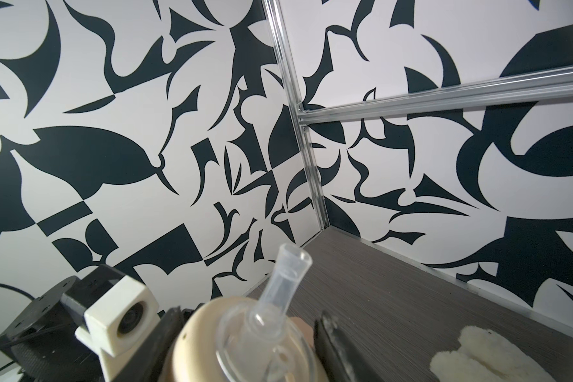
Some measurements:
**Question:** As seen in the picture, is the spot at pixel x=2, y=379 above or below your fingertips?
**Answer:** Below.

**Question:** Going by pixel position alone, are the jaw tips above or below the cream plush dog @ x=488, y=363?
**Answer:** Above.

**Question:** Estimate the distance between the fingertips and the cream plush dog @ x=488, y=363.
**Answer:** Approximately 41.9 cm.

